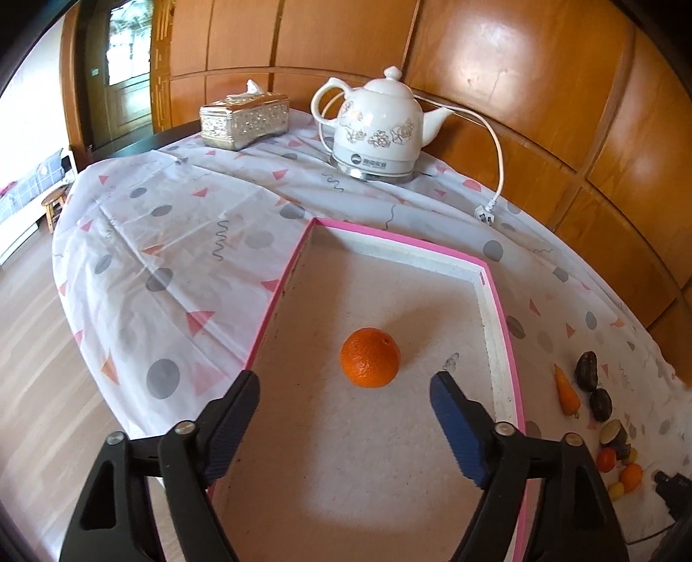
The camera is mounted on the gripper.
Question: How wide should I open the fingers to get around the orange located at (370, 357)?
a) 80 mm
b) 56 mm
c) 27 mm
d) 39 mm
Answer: d

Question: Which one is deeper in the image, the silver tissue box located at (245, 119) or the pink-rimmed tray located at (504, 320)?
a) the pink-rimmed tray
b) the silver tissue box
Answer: b

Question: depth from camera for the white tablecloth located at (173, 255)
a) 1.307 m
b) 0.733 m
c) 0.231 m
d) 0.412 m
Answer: c

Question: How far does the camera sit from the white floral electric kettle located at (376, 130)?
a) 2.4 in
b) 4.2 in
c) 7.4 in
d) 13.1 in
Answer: d

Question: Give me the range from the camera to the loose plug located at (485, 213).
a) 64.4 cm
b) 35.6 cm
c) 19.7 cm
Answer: b

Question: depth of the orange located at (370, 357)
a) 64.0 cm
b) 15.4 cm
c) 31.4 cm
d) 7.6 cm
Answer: b

